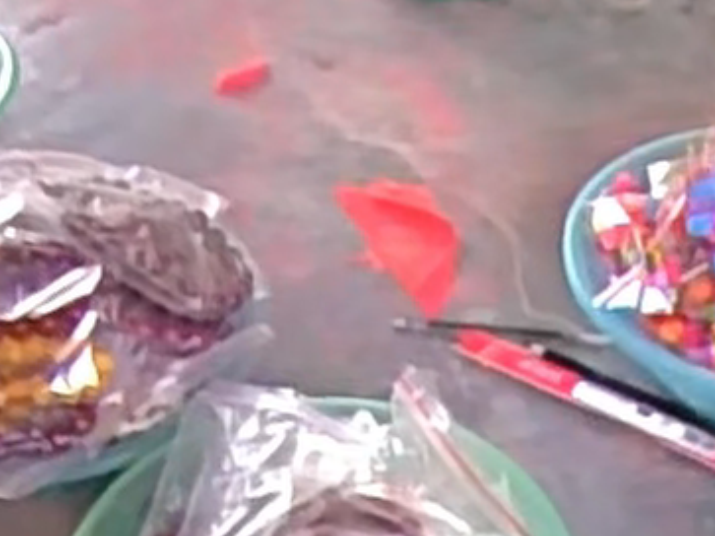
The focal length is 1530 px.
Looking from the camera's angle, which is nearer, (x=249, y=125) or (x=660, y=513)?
(x=660, y=513)

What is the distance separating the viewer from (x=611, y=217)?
2.899ft

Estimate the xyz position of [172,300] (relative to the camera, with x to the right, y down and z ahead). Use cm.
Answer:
(-9.9, 1.7, 81.5)

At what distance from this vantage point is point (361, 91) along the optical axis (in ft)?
3.955

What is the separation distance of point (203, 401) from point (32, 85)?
20.15 inches

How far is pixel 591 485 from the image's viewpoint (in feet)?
2.760

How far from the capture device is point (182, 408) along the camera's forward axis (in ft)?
2.697

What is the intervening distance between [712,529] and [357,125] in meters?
0.462

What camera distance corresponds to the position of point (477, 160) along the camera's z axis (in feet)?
3.594

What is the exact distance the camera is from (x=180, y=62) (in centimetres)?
124.1

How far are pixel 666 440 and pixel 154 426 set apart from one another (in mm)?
286

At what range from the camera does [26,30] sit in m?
1.331

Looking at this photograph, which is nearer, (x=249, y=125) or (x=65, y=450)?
(x=65, y=450)

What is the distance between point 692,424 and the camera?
865 millimetres

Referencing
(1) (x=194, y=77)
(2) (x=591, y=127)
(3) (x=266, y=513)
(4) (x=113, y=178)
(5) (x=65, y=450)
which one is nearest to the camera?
(3) (x=266, y=513)

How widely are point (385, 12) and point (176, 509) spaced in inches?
27.00

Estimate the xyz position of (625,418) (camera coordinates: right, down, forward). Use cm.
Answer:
(15.1, 8.5, 88.2)

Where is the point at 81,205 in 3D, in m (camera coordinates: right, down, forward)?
(-0.156, -0.035, 0.854)

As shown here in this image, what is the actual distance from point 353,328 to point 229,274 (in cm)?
12.3

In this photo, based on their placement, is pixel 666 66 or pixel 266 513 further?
pixel 666 66

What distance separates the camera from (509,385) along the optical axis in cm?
90.6

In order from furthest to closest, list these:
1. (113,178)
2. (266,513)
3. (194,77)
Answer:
(194,77) → (113,178) → (266,513)

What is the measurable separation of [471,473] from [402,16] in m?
0.658
